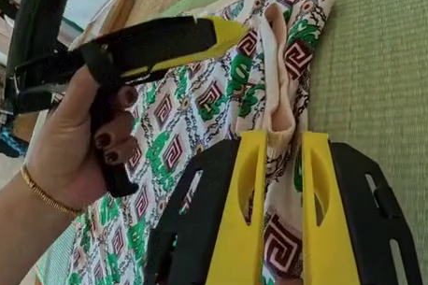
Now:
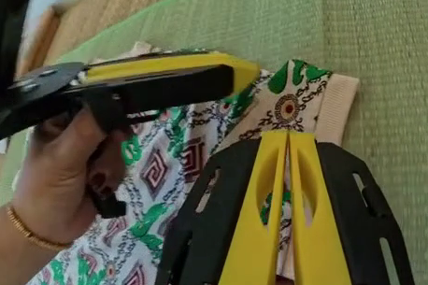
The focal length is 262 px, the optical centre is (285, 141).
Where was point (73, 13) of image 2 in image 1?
out of view
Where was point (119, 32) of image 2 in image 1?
out of view
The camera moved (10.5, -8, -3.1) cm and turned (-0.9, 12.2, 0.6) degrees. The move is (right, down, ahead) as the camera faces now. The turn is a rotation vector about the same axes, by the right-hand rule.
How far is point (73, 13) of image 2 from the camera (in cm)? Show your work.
In image 1: out of view, so can't triangulate
Depth ≈ 59.4 cm
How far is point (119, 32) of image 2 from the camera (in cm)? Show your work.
In image 1: out of view, so can't triangulate
Depth ≈ 40.0 cm
